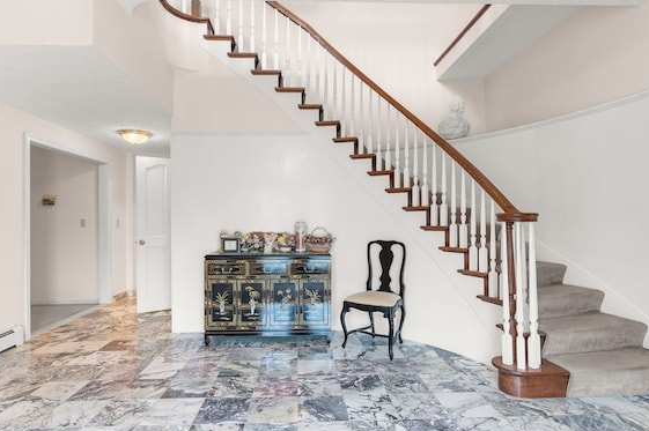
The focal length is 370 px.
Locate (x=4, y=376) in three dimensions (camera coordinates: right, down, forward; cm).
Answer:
(-263, 132, 293)

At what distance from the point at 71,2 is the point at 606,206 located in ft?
14.6

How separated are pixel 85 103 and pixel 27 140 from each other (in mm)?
928

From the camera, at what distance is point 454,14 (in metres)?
5.36

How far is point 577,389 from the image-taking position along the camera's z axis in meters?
2.71

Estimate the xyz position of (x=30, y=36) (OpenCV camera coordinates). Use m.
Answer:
(-1.88, -1.14, 2.24)

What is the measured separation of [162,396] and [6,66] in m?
2.67

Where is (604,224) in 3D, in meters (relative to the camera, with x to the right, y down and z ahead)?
(2.48, 0.08, 3.36)

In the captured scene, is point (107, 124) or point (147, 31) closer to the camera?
point (147, 31)

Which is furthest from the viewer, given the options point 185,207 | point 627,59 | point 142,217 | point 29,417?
point 142,217

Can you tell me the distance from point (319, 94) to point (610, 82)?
275 cm

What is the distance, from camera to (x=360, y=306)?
11.6 ft

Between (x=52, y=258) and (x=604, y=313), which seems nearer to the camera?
(x=604, y=313)

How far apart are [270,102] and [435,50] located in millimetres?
2793

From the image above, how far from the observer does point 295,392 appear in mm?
2730

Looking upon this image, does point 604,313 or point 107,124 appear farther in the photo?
point 107,124

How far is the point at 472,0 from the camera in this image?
273 cm

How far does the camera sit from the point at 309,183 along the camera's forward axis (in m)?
4.17

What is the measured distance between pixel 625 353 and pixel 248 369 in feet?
9.87

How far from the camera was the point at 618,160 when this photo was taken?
10.6ft

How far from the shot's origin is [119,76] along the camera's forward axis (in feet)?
9.23

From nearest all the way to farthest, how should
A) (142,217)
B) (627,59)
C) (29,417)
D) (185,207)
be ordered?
(29,417) < (627,59) < (185,207) < (142,217)

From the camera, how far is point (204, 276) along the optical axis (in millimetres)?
3859
